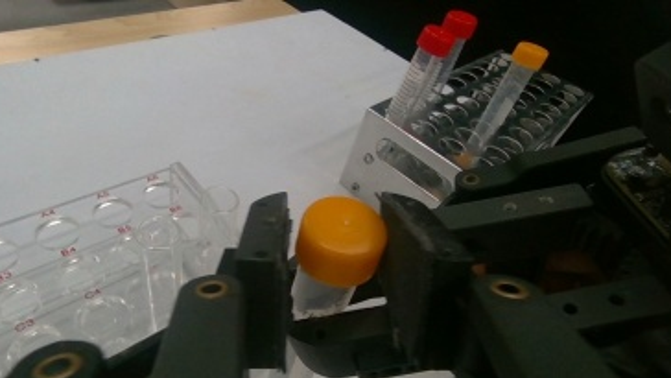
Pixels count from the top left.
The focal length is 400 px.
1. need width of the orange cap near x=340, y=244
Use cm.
Approximately 2.1 cm.
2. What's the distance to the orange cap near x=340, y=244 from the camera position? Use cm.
The depth is 9.4 cm.
